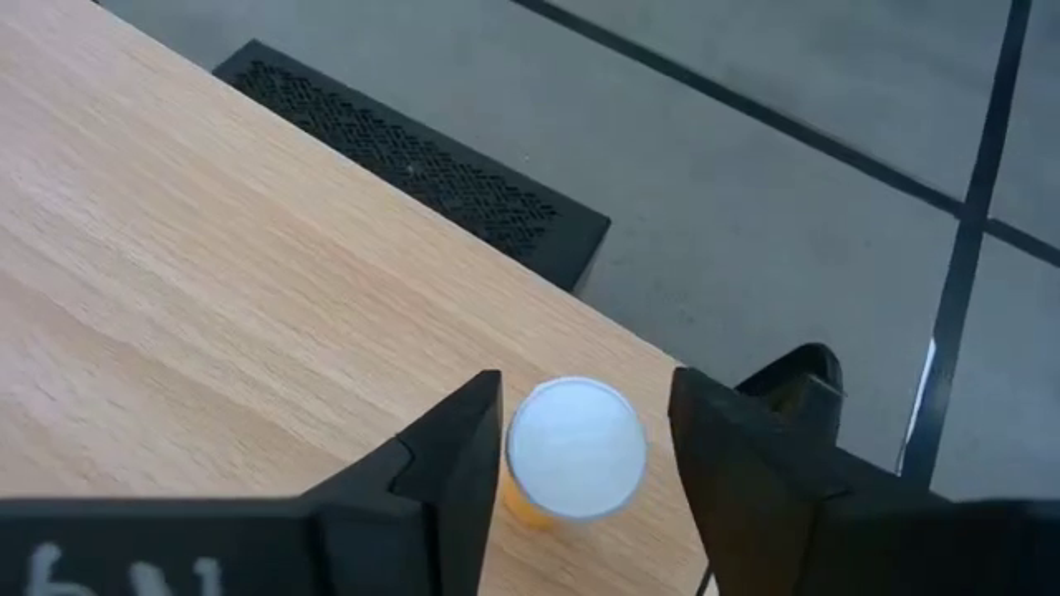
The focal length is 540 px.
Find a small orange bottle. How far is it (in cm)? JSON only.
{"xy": [575, 449], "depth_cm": 9.8}
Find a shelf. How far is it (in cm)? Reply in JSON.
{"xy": [199, 298], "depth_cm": 16.7}
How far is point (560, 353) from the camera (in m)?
0.170
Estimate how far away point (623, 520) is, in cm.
15.1
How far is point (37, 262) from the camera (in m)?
0.166
